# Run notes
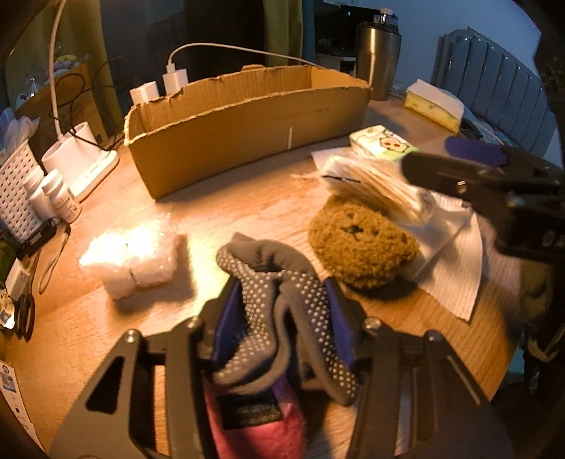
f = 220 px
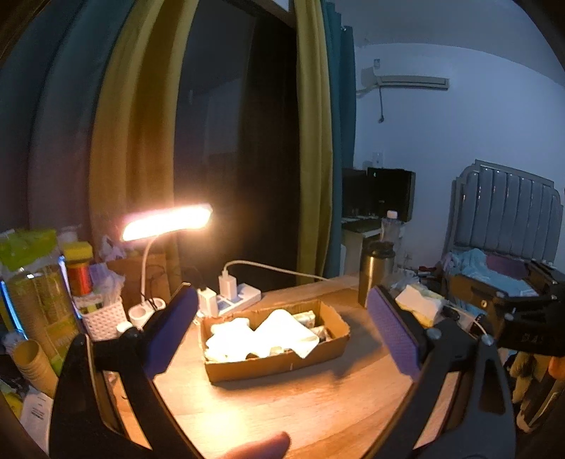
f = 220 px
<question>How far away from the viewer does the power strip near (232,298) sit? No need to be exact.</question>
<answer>20 in</answer>
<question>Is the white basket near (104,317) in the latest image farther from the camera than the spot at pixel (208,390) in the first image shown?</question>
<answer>Yes</answer>
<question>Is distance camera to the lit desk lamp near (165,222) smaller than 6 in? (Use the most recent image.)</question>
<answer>No</answer>
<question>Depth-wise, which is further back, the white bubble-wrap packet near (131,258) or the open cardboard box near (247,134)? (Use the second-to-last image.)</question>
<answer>The open cardboard box</answer>
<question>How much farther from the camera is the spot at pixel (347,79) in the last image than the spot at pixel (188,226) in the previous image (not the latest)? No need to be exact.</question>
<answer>49 in</answer>
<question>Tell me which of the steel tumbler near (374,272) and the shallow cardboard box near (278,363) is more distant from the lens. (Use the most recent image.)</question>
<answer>The steel tumbler</answer>
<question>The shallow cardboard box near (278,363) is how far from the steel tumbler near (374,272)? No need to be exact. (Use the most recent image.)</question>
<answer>12 in</answer>
